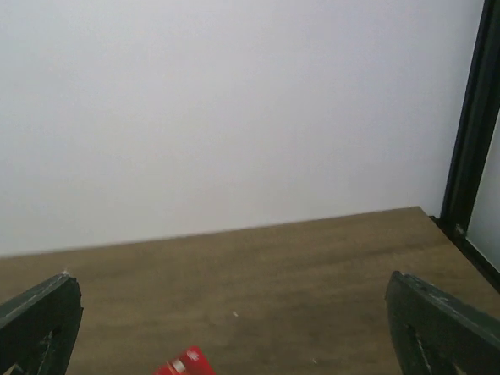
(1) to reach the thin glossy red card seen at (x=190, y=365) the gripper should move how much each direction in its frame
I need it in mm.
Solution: left: 43 mm, then down: 262 mm, then forward: 160 mm
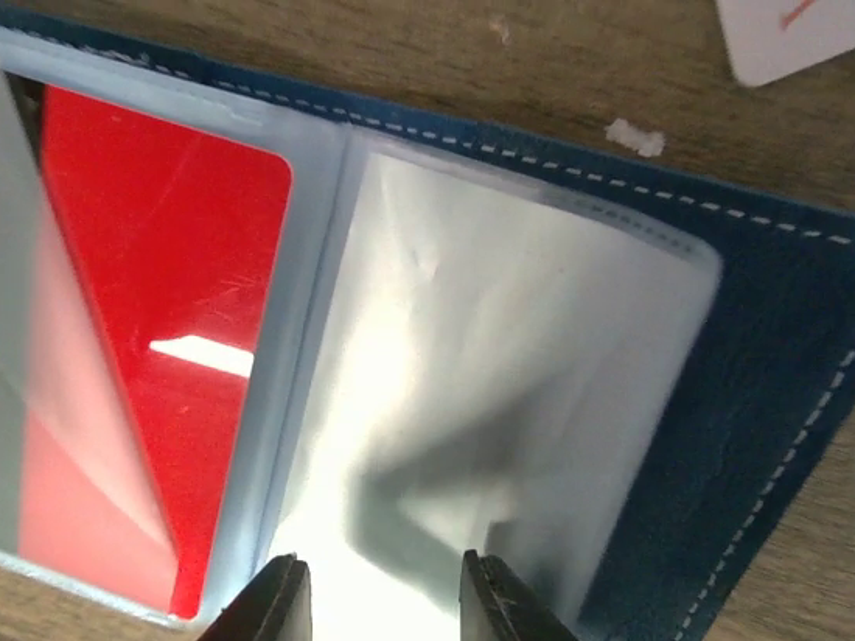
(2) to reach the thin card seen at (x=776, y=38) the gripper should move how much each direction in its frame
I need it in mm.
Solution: right: 52 mm, then up: 78 mm, then forward: 22 mm
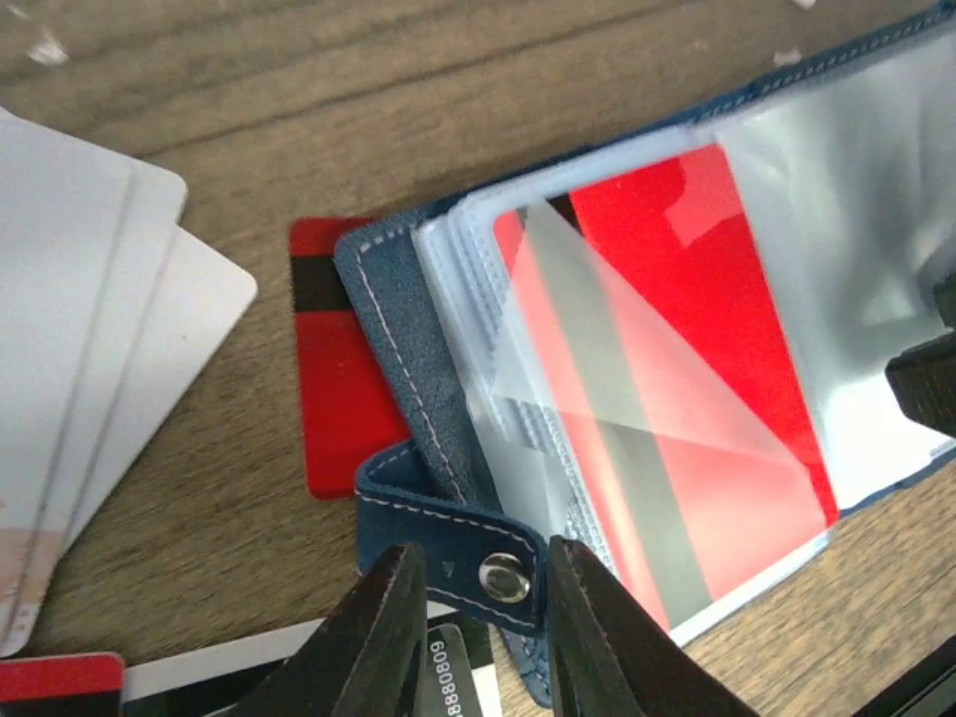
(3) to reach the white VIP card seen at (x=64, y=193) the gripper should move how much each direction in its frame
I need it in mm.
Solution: left: 73 mm, then up: 56 mm, then forward: 31 mm
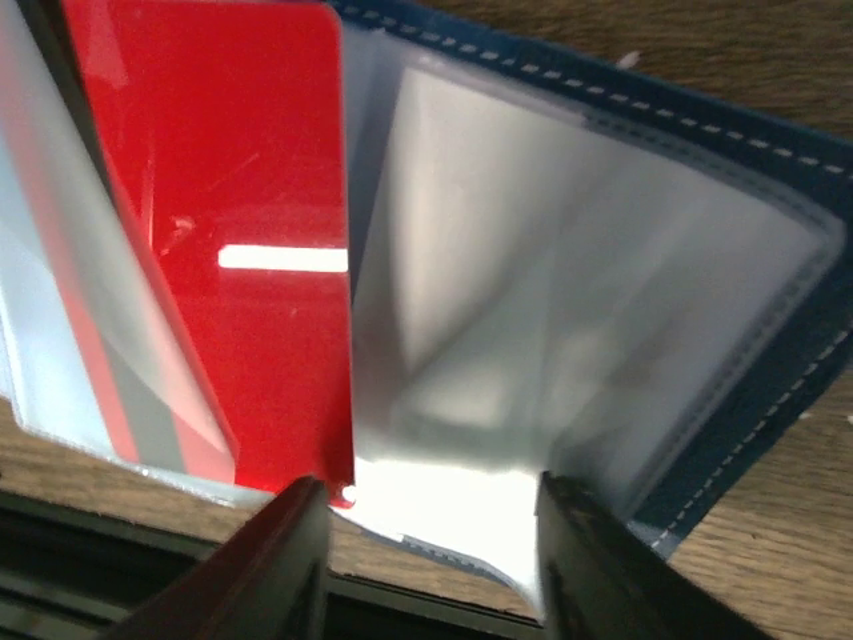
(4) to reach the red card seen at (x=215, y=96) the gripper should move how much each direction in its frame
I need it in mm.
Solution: left: 29 mm, then up: 69 mm, then forward: 1 mm
